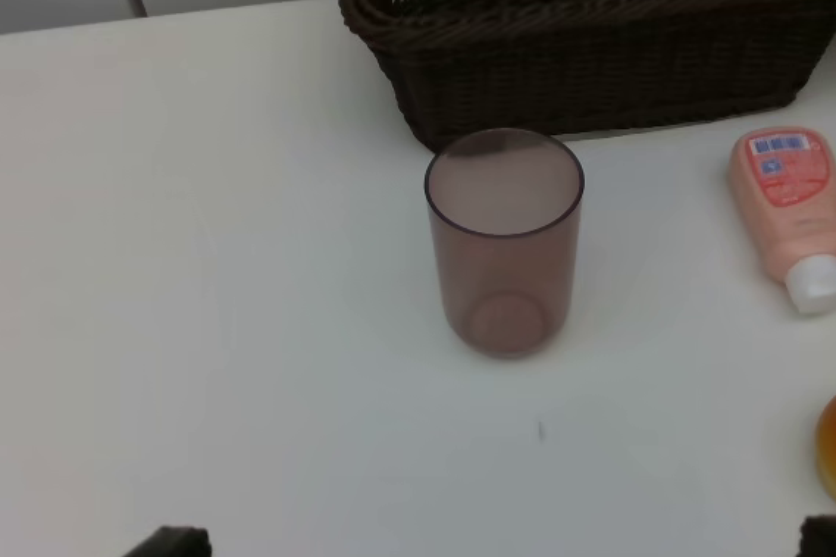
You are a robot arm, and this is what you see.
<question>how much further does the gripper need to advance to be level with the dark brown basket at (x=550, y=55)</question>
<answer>385 millimetres.</answer>
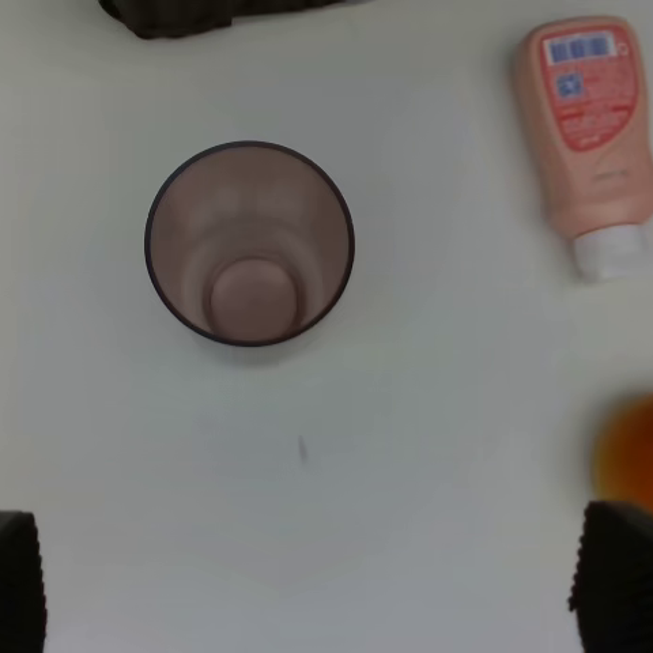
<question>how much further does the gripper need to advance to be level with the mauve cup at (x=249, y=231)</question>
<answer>212 millimetres.</answer>
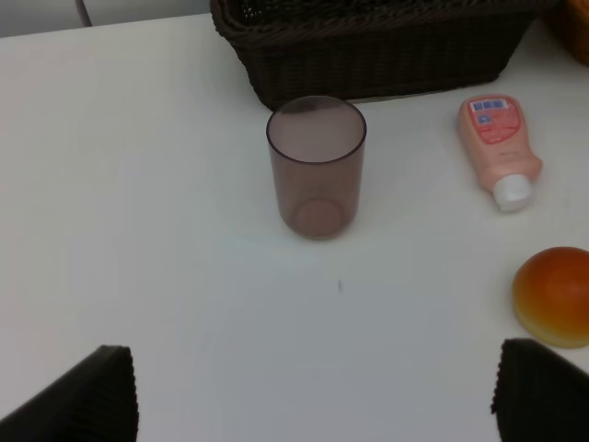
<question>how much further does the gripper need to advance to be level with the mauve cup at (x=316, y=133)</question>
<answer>301 millimetres.</answer>
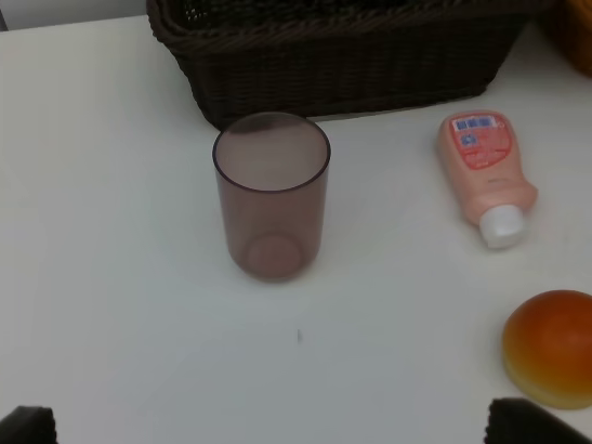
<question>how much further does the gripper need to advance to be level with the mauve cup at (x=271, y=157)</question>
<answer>301 millimetres.</answer>
